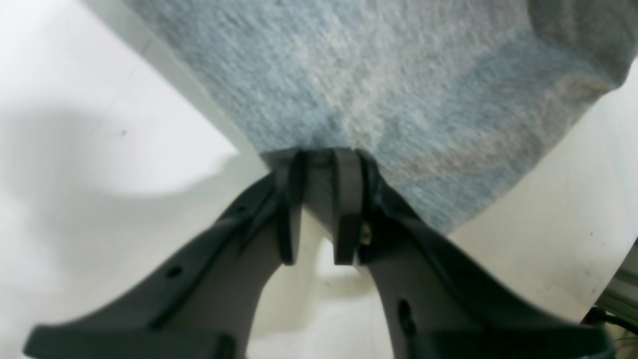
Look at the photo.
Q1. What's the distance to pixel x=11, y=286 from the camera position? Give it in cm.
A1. roughly 10.6 cm

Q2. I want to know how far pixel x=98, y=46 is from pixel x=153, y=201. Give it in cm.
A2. roughly 5.8 cm

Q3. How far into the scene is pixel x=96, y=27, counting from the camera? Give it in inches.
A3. roughly 3.6 in

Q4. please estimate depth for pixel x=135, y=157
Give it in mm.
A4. roughly 101 mm

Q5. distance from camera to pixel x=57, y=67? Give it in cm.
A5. roughly 9.3 cm

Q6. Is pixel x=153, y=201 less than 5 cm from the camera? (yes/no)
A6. no

